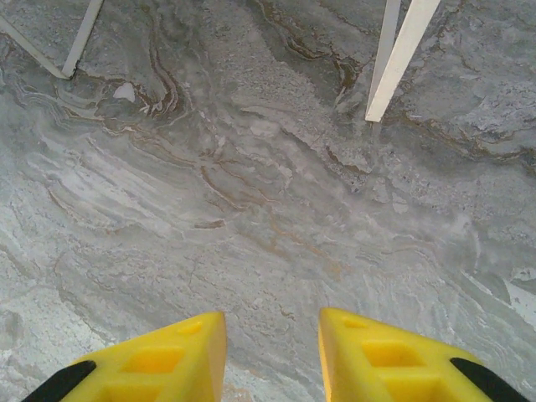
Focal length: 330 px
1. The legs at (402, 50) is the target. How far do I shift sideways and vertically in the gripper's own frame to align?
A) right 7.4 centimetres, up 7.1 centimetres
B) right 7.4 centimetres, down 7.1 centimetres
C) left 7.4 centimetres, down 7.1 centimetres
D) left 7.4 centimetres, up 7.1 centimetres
A
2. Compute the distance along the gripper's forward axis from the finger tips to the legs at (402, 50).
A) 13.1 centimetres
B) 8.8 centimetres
A
